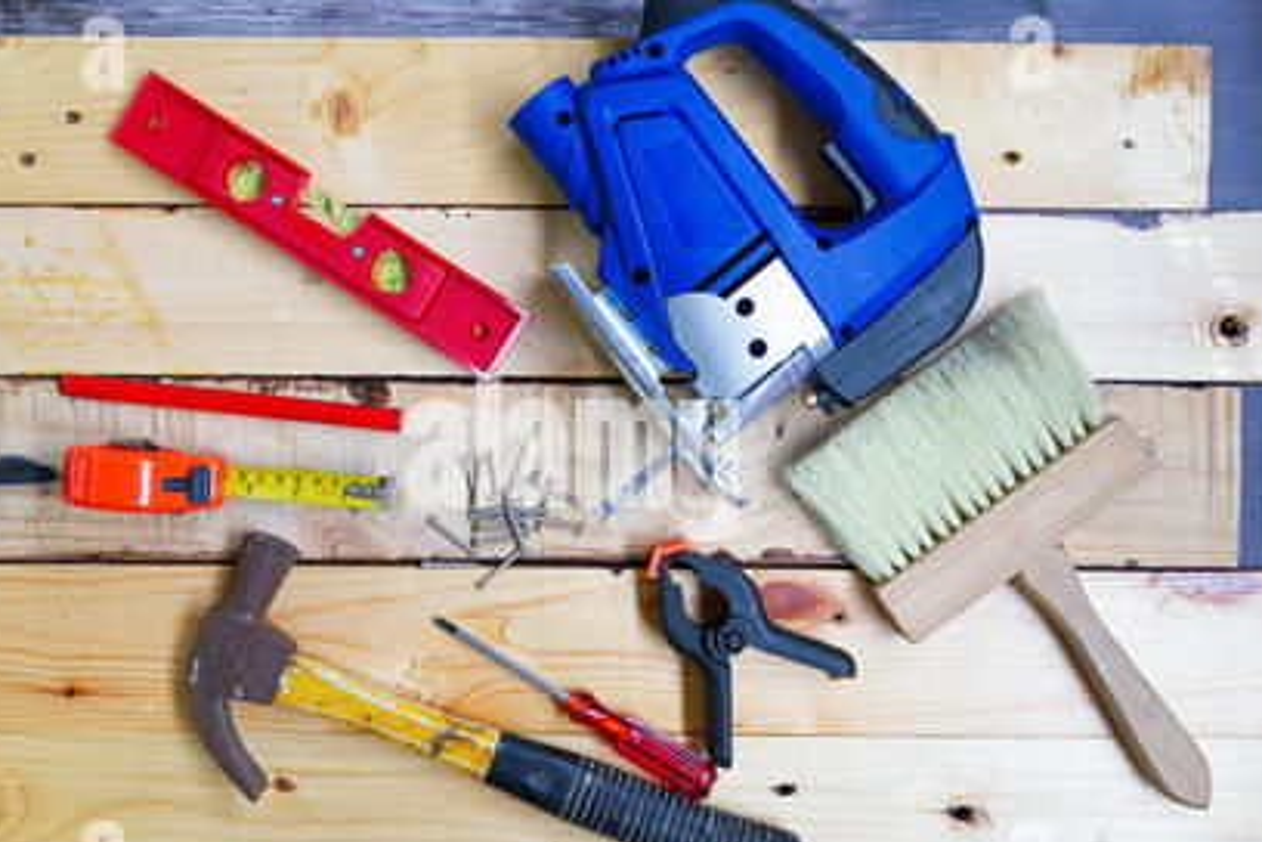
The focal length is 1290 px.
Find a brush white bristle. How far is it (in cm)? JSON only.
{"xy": [951, 441], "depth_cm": 64.9}
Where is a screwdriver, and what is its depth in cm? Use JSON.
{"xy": [613, 729], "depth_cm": 66.0}
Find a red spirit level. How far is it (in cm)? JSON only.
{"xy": [317, 224], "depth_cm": 66.0}
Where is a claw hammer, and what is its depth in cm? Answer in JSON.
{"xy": [459, 744], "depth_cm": 64.7}
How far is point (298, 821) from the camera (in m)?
0.675
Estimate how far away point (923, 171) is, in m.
0.623
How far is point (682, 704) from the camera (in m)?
0.675
